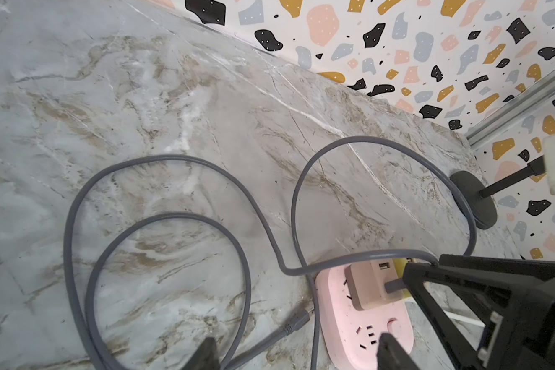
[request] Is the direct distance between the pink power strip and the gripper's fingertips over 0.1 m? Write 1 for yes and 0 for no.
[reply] 1
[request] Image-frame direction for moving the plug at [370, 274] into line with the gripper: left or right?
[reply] left
